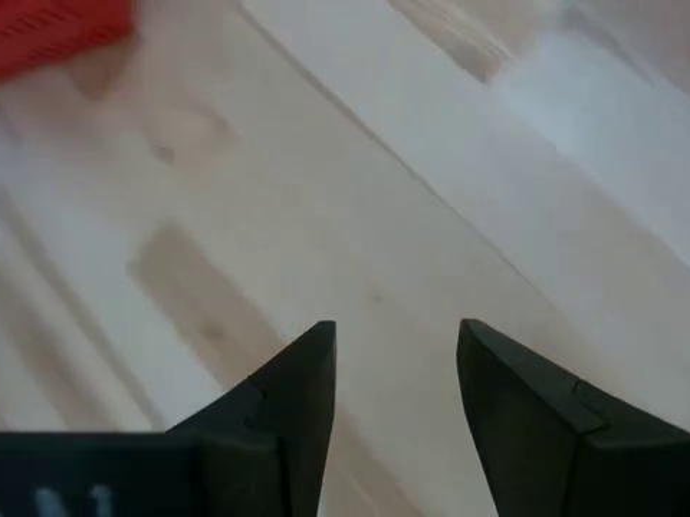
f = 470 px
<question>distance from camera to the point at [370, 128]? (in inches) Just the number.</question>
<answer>7.9</answer>
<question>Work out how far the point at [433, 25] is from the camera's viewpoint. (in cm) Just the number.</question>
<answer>19.5</answer>
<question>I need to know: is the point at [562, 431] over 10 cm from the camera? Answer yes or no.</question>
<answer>no</answer>
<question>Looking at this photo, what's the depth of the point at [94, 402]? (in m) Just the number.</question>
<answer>0.243</answer>
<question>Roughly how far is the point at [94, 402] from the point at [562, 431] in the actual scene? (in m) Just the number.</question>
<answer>0.248</answer>
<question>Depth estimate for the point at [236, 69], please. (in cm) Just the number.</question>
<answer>22.3</answer>
